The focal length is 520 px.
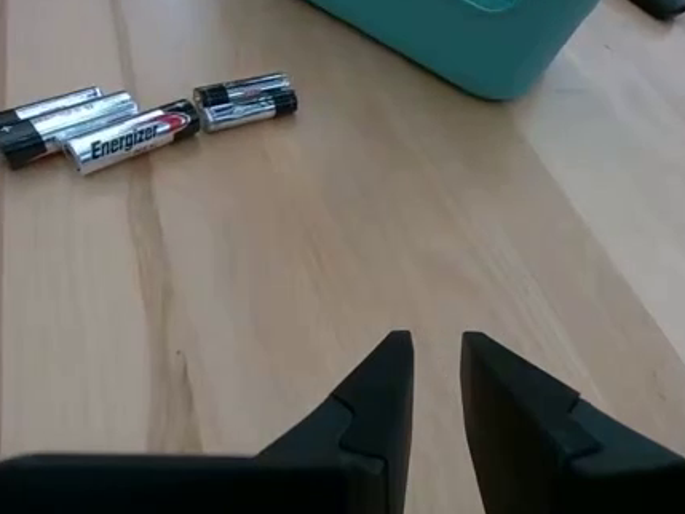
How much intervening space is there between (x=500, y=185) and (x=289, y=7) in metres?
0.16

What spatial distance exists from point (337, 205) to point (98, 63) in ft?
0.41

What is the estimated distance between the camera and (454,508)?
15.2 cm

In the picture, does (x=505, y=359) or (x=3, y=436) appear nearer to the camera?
(x=505, y=359)

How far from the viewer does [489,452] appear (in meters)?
0.08

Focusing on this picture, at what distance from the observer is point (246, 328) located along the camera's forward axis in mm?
175

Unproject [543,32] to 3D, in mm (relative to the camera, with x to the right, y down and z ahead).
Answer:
(98, -109, 242)

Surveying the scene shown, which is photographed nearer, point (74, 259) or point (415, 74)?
point (74, 259)

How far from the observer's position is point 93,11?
0.26 m

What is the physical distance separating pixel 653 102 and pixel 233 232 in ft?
0.98

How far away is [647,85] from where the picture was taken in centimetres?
34.4

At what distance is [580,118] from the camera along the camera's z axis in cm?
29.7

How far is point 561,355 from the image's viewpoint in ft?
0.63

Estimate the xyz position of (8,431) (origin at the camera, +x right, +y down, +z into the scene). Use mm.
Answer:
(-88, 46, 144)

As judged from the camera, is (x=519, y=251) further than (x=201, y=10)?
No

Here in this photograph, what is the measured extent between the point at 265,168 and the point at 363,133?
0.05 metres

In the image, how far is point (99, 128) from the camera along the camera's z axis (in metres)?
0.20
